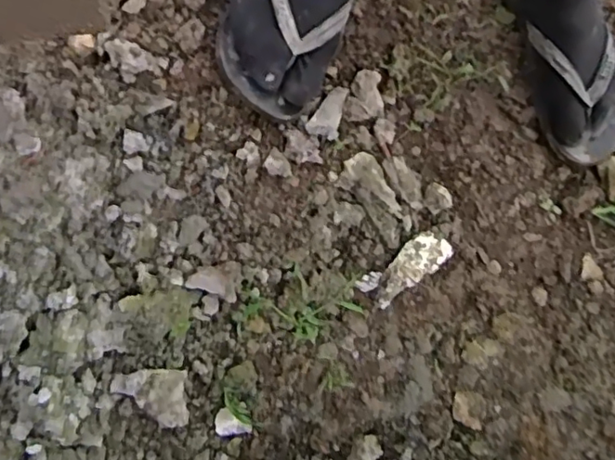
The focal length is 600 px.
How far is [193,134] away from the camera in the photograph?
21.56 inches

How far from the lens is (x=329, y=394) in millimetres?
556

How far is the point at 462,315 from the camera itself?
1.937 ft

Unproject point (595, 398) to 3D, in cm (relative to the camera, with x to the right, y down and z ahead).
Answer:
(28.4, 16.6, 59.3)

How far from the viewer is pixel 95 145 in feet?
1.709

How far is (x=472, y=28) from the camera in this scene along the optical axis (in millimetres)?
669

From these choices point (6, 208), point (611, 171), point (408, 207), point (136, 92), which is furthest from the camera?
point (611, 171)

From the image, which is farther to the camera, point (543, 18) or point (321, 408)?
point (543, 18)

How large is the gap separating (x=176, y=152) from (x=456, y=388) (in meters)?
0.344

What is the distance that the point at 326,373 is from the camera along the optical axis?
0.557 m

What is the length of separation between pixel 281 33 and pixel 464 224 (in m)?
0.262

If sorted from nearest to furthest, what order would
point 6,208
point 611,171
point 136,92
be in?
1. point 6,208
2. point 136,92
3. point 611,171

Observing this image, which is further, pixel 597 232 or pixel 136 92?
pixel 597 232

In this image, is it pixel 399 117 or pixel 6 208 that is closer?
pixel 6 208

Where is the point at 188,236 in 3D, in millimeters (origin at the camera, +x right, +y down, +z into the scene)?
(-105, 5, 531)

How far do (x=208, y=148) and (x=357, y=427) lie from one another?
11.46 inches

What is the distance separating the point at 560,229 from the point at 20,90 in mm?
532

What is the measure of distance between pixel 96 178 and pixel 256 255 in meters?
0.155

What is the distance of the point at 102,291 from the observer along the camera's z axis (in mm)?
513

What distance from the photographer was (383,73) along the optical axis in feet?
2.096

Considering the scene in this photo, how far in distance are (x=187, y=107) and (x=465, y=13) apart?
33.8 cm

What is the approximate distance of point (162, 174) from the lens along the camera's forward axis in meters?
0.540

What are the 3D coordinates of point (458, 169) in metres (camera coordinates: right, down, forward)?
(0.159, -0.064, 0.632)
